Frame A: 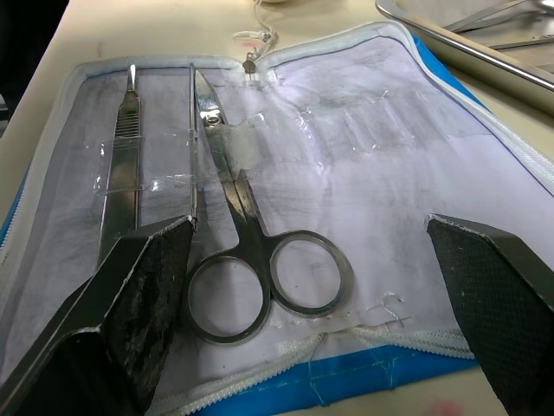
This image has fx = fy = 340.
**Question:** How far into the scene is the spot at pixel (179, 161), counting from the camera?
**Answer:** 12.1 centimetres.

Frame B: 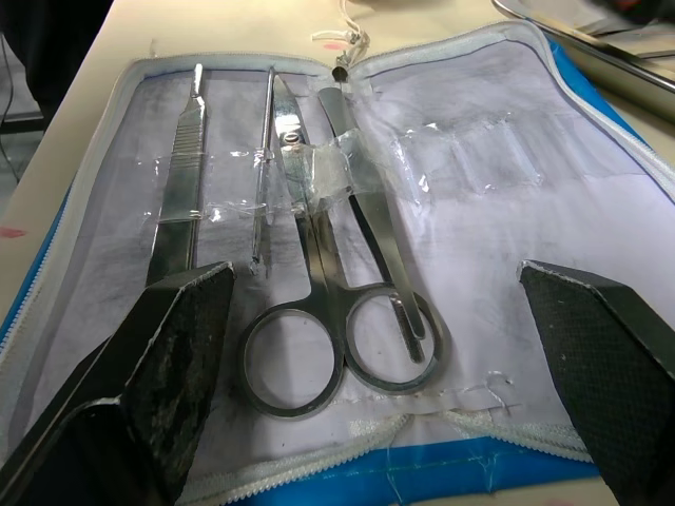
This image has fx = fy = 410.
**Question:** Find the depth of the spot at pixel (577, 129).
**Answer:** 13.7 centimetres.

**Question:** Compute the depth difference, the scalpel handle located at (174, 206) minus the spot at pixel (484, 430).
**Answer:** 3.5 centimetres.

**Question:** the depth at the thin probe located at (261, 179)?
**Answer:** 12.3 centimetres.

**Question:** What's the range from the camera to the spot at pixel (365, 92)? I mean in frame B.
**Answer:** 15.5 centimetres.

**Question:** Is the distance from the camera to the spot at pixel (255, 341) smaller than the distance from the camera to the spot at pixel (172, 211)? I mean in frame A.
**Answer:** Yep.

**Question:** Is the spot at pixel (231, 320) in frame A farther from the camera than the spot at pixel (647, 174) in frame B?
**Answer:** Nope.

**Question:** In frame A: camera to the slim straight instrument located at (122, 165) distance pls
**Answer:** 11.9 centimetres.

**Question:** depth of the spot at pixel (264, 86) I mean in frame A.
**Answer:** 15.8 centimetres.

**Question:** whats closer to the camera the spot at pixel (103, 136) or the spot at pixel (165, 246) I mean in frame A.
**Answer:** The spot at pixel (165, 246).

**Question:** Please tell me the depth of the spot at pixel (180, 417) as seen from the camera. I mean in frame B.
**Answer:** 6.6 centimetres.

